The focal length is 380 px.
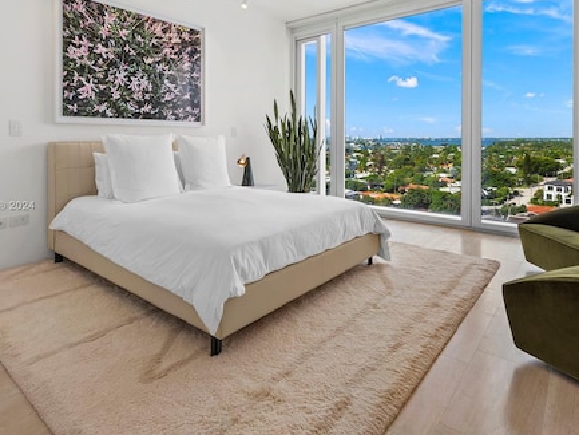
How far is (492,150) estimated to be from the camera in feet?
13.6

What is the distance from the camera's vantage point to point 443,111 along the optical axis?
14.7 feet

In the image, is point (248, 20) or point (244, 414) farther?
point (248, 20)

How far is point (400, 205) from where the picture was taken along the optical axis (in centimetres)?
498

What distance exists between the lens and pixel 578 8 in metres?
3.49

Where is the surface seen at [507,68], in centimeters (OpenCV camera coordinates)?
(232, -158, 400)

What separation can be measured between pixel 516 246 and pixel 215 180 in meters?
2.90

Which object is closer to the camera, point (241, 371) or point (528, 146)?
point (241, 371)

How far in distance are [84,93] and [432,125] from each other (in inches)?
147

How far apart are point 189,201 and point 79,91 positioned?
1.47 meters

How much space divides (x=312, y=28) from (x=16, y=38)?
360cm

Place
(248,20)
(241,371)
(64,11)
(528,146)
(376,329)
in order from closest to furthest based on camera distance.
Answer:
(241,371) → (376,329) → (64,11) → (528,146) → (248,20)

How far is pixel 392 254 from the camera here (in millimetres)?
3326

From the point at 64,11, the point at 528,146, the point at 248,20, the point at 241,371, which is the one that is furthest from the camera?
the point at 248,20

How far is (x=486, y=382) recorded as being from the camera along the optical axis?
1637 mm

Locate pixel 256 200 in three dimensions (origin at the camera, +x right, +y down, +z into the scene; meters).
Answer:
(-0.25, -0.14, 2.89)

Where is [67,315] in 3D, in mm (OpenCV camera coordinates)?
(-1273, 558, 2224)

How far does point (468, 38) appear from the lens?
4101 millimetres

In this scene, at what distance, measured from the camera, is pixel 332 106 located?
5231 mm

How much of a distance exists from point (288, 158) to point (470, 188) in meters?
2.17

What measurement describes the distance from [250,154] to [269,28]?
5.73 feet

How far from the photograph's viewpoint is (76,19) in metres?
3.12

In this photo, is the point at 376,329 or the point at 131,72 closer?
the point at 376,329
